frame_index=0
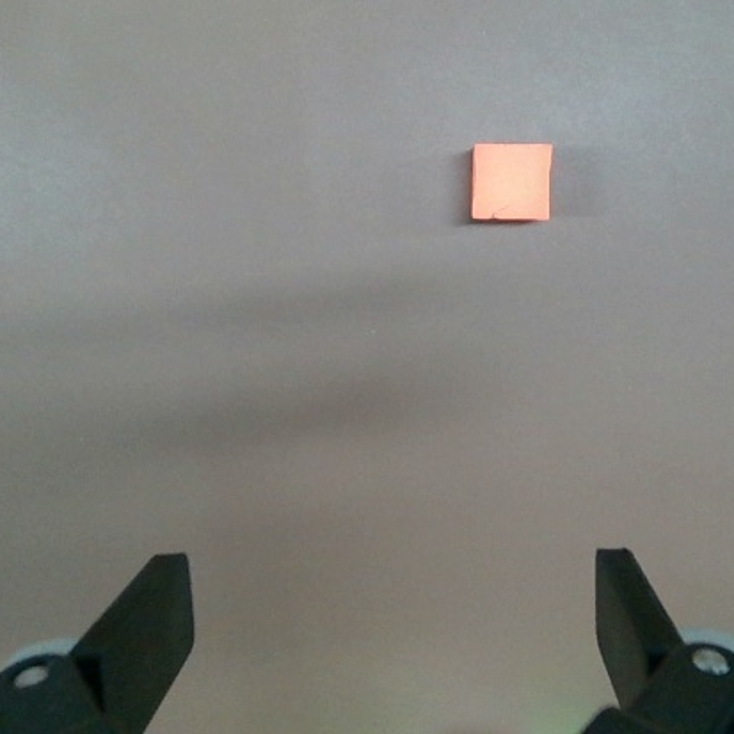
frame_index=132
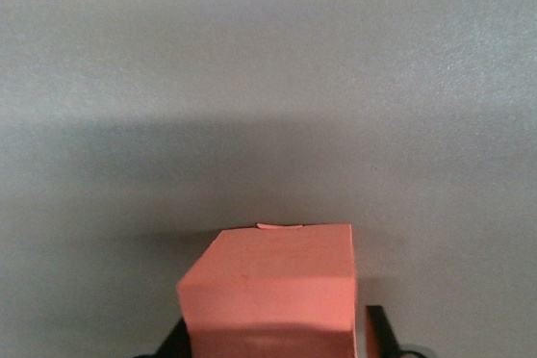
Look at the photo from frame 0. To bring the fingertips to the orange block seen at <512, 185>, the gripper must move 75 mm to the right, 115 mm up and 424 mm forward.
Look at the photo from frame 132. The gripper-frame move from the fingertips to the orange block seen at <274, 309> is 1 mm to the left, 23 mm up and 39 mm back.
